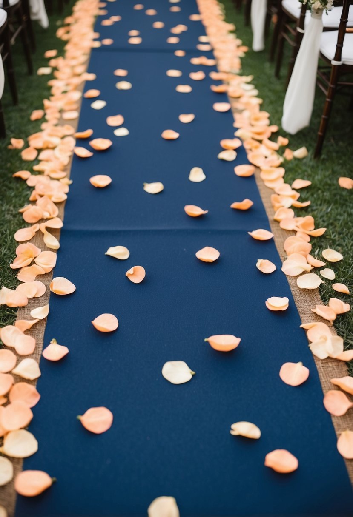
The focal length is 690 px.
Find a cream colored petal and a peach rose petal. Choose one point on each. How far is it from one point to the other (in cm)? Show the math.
Cream colored petal: pixel (177, 372), depth: about 136.6 cm
Peach rose petal: pixel (32, 483), depth: about 121.2 cm
Offset in the image plane: about 30.5 cm
Depth offset = 136.6 - 121.2 = 15.4 cm
Straight-line distance = sqrt(offset in the image plane^2 + depth offset^2) = sqrt(30.5^2 + 15.4^2) = 34.2 cm
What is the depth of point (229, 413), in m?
1.315
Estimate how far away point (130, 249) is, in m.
1.619
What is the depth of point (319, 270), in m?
1.583
